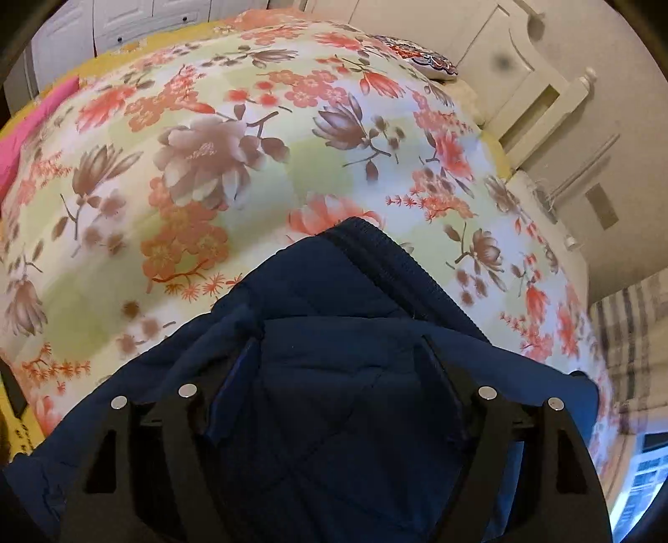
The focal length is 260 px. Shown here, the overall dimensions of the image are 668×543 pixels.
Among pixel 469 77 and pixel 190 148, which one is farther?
pixel 469 77

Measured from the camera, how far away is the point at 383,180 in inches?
8.93

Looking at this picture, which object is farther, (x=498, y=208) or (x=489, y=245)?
(x=498, y=208)

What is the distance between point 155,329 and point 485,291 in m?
0.271

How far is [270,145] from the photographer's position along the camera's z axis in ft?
0.549

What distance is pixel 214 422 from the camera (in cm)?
6.3

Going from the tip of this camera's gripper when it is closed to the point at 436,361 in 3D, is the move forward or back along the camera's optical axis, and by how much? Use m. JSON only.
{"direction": "back", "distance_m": 0.036}

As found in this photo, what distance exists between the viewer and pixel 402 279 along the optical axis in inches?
5.80

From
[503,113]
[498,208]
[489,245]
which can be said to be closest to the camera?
[489,245]

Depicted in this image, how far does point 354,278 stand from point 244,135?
129mm

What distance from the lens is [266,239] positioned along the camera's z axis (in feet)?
0.572

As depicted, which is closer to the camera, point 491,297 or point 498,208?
point 491,297

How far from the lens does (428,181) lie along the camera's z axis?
254 mm

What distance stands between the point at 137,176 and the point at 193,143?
0.150ft

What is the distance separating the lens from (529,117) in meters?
0.611

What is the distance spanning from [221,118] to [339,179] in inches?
4.25

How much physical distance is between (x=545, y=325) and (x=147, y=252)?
39.4 centimetres

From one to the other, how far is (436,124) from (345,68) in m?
0.132

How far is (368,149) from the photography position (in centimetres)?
21.4

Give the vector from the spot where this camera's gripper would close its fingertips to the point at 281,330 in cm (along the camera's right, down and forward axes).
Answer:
(-3.0, -0.8, 0.3)

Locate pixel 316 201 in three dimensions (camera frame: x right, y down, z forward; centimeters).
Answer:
(-1.6, -5.8, 19.3)

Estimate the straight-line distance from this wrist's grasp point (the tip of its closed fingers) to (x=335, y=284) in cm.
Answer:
3.6

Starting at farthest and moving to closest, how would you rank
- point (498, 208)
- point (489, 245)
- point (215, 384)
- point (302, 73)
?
point (498, 208) → point (489, 245) → point (302, 73) → point (215, 384)

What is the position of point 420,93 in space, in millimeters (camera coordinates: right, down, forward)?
(109, -237, 259)

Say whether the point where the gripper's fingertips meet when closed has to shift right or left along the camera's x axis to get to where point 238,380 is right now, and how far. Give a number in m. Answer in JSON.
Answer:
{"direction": "left", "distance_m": 0.039}

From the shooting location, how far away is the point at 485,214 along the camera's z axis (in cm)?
26.7

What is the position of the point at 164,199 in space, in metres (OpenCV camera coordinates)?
(-0.110, -0.049, 0.133)
